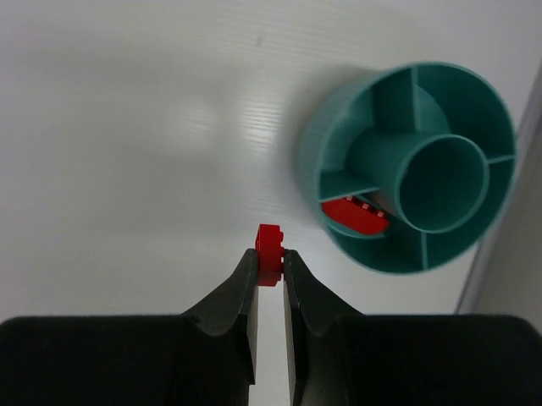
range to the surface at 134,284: 316mm
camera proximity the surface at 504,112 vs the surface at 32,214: the surface at 504,112
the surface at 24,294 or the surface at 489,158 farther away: the surface at 24,294
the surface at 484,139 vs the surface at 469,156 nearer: the surface at 469,156
